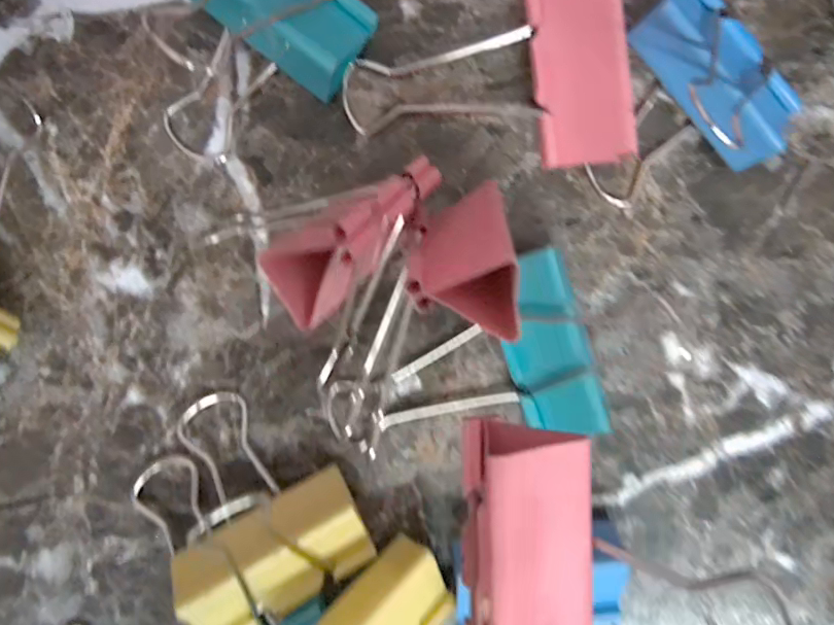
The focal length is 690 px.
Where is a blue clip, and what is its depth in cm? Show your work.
Pixel: (697, 46)
Edges: (661, 4), (782, 151)
Apparent size = sqrt((782 - 661)**2 + (151 - 4)**2) = 190 px
Actual size ~ 5.1 cm
Depth = focal length * actual size / apparent size = 690 * 5.1 / 190 = 18.5 cm
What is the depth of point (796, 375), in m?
0.221
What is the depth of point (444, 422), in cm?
21.0
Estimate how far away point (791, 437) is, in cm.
22.3
